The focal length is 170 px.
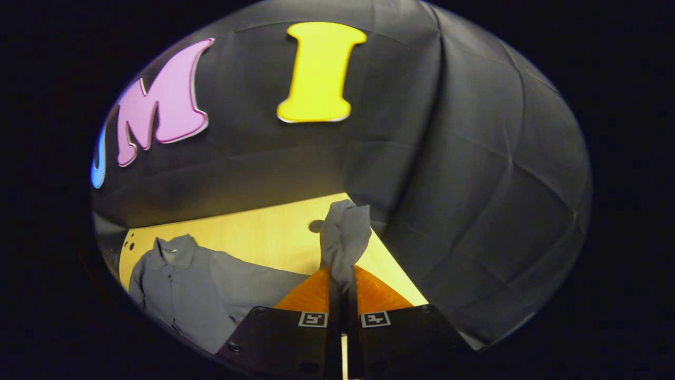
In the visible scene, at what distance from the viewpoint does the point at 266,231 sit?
0.42 metres

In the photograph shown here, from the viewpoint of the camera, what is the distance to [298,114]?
29.9 centimetres

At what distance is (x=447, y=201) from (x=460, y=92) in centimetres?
37.1

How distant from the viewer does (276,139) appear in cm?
33.7

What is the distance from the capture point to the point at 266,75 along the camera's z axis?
21.5 cm

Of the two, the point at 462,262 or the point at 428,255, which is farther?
the point at 428,255

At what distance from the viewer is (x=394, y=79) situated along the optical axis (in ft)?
0.95

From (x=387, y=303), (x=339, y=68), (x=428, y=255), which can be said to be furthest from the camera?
(x=428, y=255)

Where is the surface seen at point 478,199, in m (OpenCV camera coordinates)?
(0.415, 0.019, 0.377)

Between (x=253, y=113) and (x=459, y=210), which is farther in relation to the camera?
(x=459, y=210)

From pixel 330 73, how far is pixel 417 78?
0.740 ft

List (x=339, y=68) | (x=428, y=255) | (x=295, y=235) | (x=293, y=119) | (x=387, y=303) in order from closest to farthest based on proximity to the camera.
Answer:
(x=387, y=303), (x=339, y=68), (x=293, y=119), (x=295, y=235), (x=428, y=255)

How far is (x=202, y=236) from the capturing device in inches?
14.84

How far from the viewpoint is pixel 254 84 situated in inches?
8.74

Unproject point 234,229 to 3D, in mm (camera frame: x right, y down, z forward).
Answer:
(-301, 116, 418)

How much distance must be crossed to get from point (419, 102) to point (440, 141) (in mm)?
137

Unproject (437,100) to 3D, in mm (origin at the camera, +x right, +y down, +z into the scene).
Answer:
(275, -294, 342)

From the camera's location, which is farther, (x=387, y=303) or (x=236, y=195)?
(x=236, y=195)

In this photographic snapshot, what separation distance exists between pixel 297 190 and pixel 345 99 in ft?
1.04

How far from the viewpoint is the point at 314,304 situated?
7.8 centimetres

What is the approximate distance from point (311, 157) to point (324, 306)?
384 millimetres

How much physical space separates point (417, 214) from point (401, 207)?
0.07 meters

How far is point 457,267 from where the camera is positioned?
1.514 ft
